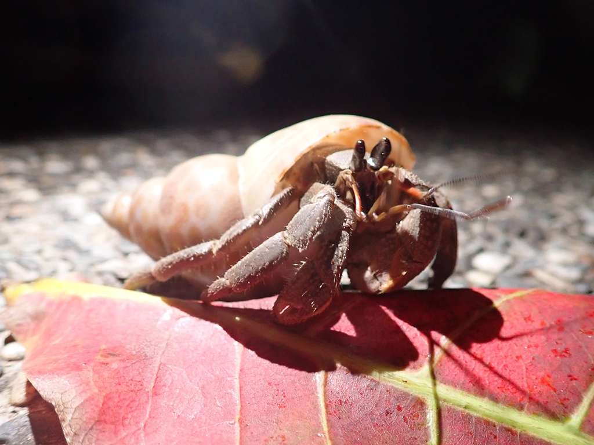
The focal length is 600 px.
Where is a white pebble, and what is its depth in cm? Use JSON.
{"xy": [492, 262], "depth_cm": 11.9}
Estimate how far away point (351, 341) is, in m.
0.084
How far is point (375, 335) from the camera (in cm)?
8.5
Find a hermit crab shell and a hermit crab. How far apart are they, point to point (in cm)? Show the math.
Hermit crab shell: pixel (239, 183), depth ≈ 10.0 cm
Hermit crab: pixel (295, 219), depth ≈ 8.8 cm
Gap across the image ≈ 1.1 cm
Depth gap = 10.0 - 8.8 = 1.2 cm
Straight-line distance = sqrt(gap across the image^2 + depth gap^2) = sqrt(1.1^2 + 1.2^2) = 1.6 cm
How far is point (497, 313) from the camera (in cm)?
8.8
